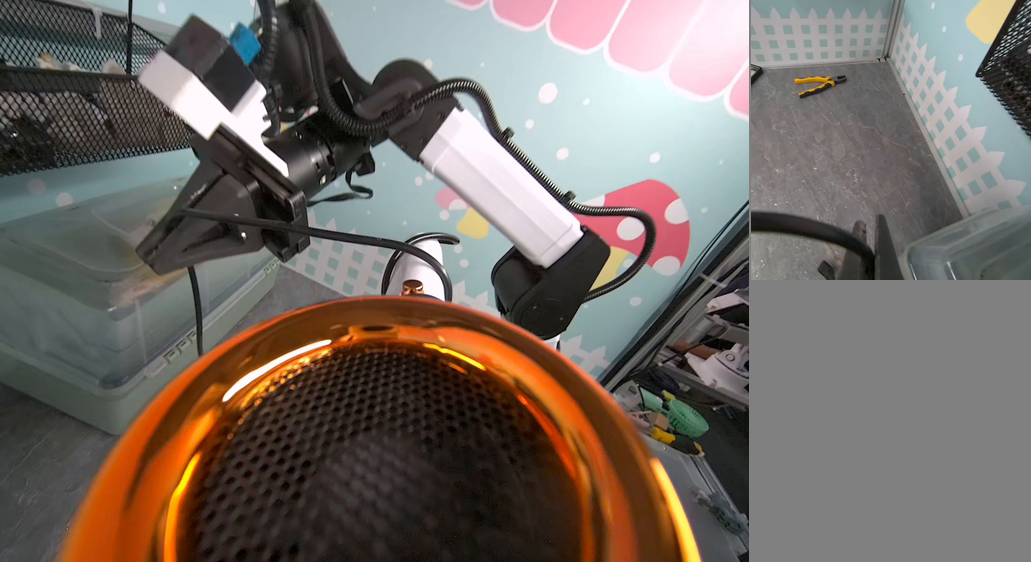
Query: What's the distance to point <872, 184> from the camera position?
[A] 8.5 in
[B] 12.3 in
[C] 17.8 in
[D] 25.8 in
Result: C
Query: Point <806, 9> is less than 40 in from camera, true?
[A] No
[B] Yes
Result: B
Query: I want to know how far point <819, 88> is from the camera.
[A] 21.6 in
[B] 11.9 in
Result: A
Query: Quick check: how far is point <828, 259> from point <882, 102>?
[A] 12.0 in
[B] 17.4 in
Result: B
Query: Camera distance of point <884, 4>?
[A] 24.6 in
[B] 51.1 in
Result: A
